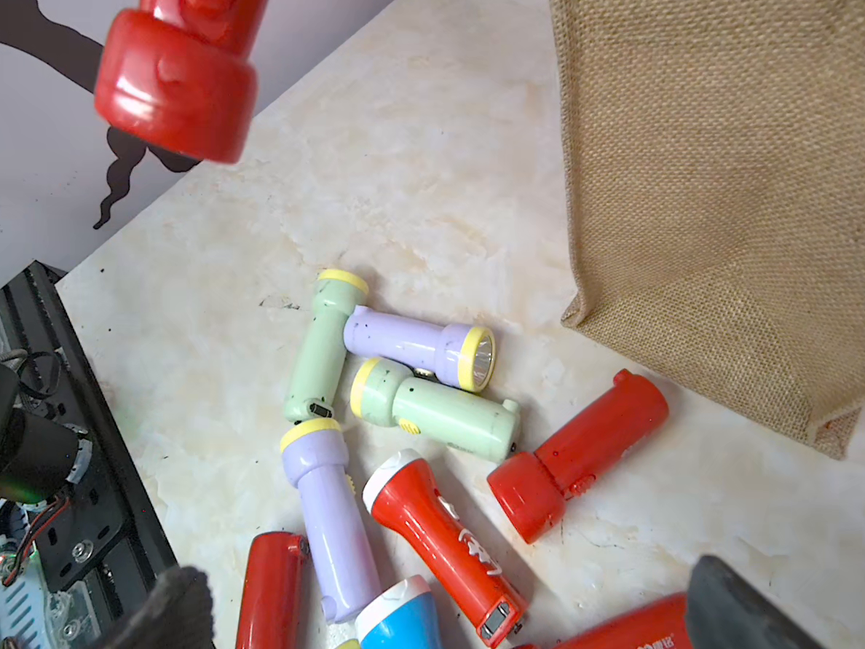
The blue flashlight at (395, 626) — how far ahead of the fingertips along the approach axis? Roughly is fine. It's 110 mm.
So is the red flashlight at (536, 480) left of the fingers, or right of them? That's right.
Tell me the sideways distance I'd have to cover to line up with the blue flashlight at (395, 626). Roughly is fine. That's 31 mm to the left.
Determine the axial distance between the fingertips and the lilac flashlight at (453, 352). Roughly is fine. About 240 mm.
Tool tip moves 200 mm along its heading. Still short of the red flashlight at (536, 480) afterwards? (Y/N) N
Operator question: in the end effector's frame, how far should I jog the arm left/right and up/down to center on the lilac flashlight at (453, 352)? It's 2 mm to the right and 92 mm down in the gripper's frame.
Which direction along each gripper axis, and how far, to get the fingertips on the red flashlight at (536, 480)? The hand-frame displacement from the fingertips to the red flashlight at (536, 480) is 52 mm to the right, 129 mm down and 161 mm forward.
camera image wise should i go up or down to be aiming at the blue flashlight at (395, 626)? The answer is down.
